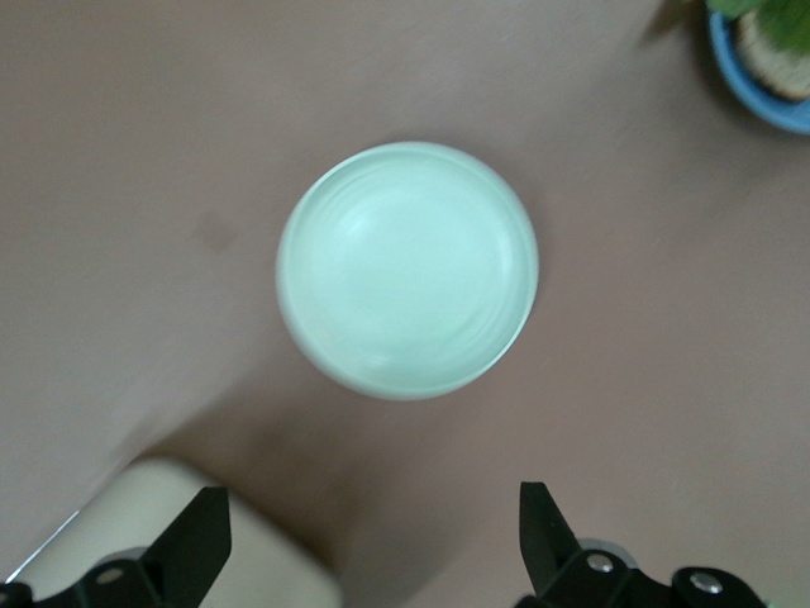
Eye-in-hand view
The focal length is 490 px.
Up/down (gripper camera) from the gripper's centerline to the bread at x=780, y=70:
up
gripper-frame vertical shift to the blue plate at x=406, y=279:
66 mm up
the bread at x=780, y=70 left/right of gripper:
right
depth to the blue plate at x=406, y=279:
401 mm
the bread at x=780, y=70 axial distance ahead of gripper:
217 mm
